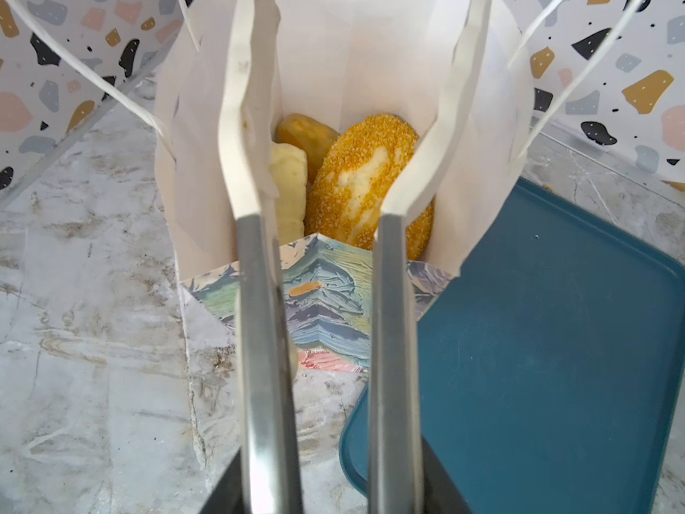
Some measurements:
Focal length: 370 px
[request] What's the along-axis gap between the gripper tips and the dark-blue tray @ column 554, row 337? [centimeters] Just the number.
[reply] 25
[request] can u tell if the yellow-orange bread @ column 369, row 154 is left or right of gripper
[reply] right
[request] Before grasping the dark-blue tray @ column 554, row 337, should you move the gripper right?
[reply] yes
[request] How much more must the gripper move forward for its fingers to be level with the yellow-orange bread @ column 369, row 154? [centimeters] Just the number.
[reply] 22
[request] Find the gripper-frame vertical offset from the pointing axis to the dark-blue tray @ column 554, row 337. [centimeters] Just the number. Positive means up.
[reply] -17
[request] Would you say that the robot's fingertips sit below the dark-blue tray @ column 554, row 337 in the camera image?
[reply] yes
